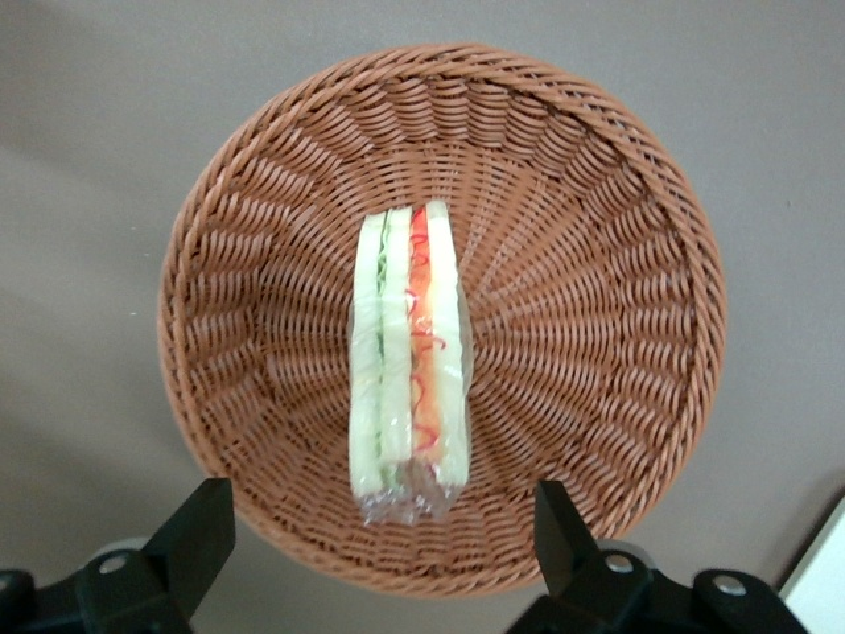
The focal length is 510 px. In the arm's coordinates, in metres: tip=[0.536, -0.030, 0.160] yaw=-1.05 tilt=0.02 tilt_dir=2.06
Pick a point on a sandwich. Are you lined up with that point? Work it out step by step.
Sandwich: pixel (407, 357)
Going straight down, the gripper lands at: (395, 443)
Gap right in the image ≈ 0.004 m
Gap up in the image ≈ 0.029 m
Image right, in the arm's axes = (cos(yaw), sin(yaw)) = (cos(-1.05), sin(-1.05)) = (0.498, -0.867)
Image up, in the arm's axes = (-sin(yaw), cos(yaw)) = (0.867, 0.498)
Move = gap right × image right + gap up × image up = 0.004 × (0.498, -0.867) + 0.029 × (0.867, 0.498) = (0.027, 0.011) m
Goal = tip + move = (0.536, -0.030) + (0.027, 0.011) = (0.563, -0.019) m
Distance to move = √(0.027² + 0.011²) = 0.029 m
Lined up (within 0.02 m)? 0.029 ≥ 0.02, so no
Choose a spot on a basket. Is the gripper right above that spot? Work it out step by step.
Basket: pixel (601, 329)
Going straight down, the gripper lands at: (395, 443)
Gap right in the image ≈ 0.114 m
Gap up in the image ≈ 0.024 m
Image right, in the arm's axes = (cos(yaw), sin(yaw)) = (cos(-1.05), sin(-1.05)) = (0.498, -0.867)
Image up, in the arm's axes = (-sin(yaw), cos(yaw)) = (0.867, 0.498)
Move = gap right × image right + gap up × image up = 0.114 × (0.498, -0.867) + 0.024 × (0.867, 0.498) = (0.078, -0.087) m
Goal = tip + move = (0.536, -0.030) + (0.078, -0.087) = (0.614, -0.117) m
Distance to move = √(0.078² + (-0.087)²) = 0.117 m
Lined up (within 0.02 m)? 0.117 ≥ 0.02, so no
